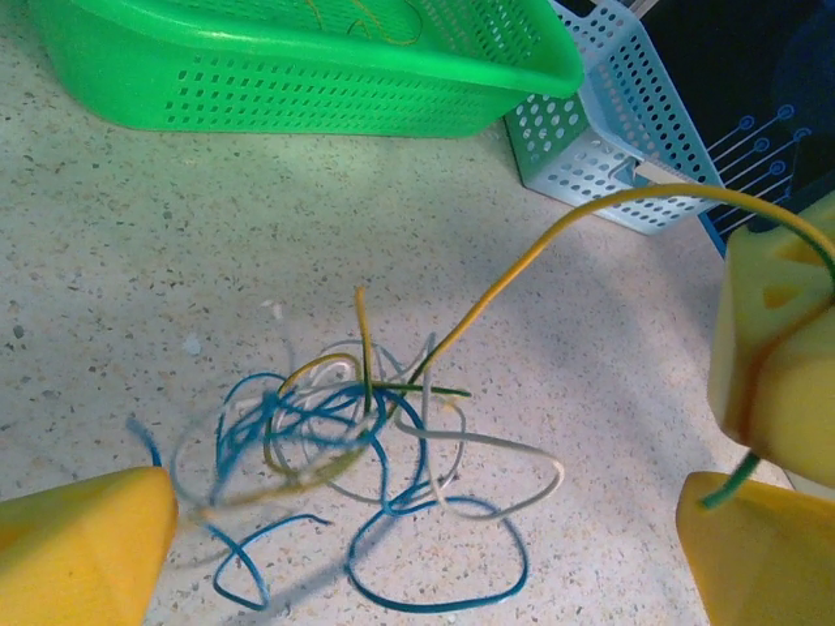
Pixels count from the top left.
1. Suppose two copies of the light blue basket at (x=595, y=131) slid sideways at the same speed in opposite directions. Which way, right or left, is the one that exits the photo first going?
right
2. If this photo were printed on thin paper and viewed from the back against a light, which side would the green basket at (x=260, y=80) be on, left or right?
right
